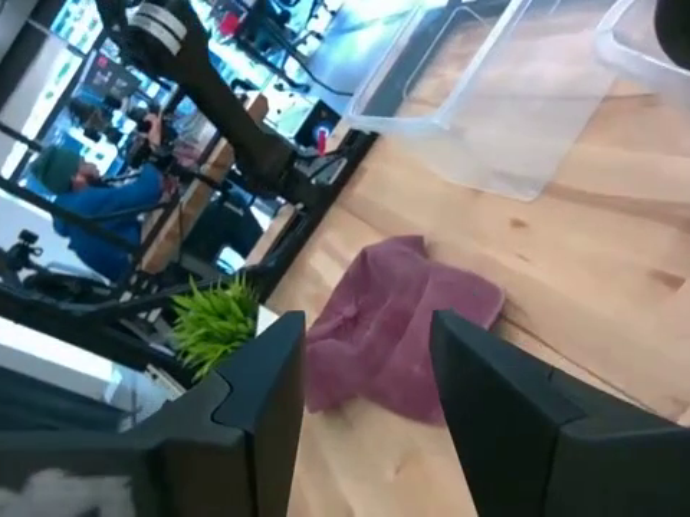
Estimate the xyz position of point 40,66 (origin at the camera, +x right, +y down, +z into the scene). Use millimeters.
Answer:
(-2490, -1573, 3717)

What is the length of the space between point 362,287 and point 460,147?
20.0 cm

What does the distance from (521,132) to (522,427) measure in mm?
387

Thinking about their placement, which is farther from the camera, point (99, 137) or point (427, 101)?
point (99, 137)

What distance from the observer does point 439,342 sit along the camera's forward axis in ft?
0.33

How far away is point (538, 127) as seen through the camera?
1.360ft

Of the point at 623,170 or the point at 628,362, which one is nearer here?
the point at 628,362

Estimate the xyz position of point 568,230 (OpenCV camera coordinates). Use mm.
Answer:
(190, -24, 401)

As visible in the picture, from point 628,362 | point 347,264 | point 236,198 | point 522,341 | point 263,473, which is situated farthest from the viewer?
point 236,198

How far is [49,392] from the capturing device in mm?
3263

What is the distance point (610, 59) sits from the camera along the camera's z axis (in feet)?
0.83

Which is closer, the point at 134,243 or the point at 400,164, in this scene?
the point at 400,164

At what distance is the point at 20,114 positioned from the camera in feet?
12.18

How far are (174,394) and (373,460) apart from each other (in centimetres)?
41.2

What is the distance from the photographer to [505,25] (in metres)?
0.35

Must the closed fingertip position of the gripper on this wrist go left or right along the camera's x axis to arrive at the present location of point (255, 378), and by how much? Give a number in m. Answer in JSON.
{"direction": "left", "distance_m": 0.021}

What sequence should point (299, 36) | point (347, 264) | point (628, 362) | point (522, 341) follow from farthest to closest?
point (299, 36), point (347, 264), point (522, 341), point (628, 362)

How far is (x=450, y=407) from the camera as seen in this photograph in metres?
0.09

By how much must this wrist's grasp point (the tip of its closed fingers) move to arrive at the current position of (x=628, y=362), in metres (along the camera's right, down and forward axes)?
(0.182, 0.051, 0.205)

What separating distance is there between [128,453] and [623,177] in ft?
1.43

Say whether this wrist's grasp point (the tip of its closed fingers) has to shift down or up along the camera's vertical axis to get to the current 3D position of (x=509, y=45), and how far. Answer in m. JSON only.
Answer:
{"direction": "up", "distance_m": 0.184}

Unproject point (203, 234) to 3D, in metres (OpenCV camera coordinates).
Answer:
(-0.544, -0.091, 1.778)

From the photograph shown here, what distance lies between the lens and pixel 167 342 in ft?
2.43

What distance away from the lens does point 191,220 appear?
1.68 m

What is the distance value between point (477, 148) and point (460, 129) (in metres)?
0.03

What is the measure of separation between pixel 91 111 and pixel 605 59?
2062 millimetres

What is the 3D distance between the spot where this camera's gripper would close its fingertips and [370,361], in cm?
34.2
